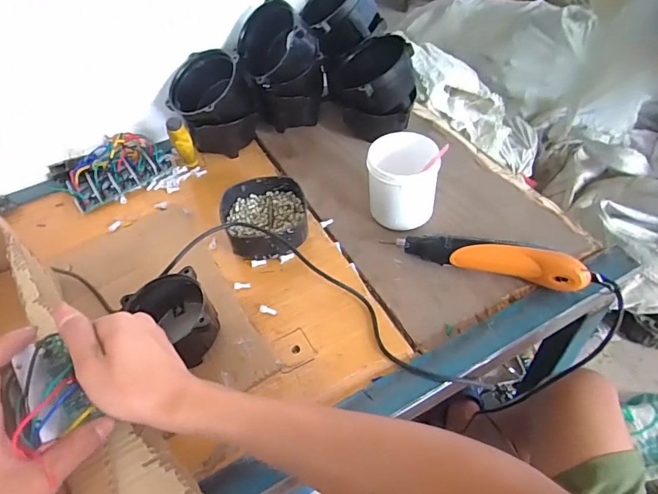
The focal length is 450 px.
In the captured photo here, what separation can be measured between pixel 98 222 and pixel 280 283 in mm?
326

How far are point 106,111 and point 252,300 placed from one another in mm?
468

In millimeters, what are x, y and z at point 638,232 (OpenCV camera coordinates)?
(876, -41, 1262)

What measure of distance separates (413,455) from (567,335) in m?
0.510

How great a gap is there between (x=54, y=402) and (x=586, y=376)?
58.8 cm

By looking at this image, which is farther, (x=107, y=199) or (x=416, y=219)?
(x=107, y=199)

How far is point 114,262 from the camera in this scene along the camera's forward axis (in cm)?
64.7

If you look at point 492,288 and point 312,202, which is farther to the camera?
point 312,202

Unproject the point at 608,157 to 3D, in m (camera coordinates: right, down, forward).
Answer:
(0.919, -0.296, 1.469)

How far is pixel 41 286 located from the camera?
45.1cm

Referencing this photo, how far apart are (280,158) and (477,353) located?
0.476 metres

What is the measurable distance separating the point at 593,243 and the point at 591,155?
111.2 centimetres

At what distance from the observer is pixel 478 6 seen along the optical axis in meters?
1.710

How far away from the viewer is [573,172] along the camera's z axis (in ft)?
4.864

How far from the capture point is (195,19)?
0.781 meters

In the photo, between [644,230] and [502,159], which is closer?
[644,230]

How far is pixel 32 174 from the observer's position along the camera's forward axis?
2.537ft

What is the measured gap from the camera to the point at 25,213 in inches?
28.51

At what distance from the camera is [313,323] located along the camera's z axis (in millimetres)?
557

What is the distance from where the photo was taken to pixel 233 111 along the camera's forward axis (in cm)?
73.4

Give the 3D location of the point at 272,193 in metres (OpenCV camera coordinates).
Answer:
(-0.086, -0.082, 0.680)

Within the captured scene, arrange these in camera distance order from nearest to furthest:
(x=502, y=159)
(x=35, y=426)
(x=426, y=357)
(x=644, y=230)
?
(x=35, y=426) → (x=426, y=357) → (x=644, y=230) → (x=502, y=159)

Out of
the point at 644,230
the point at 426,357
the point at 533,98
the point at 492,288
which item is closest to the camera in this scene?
the point at 426,357
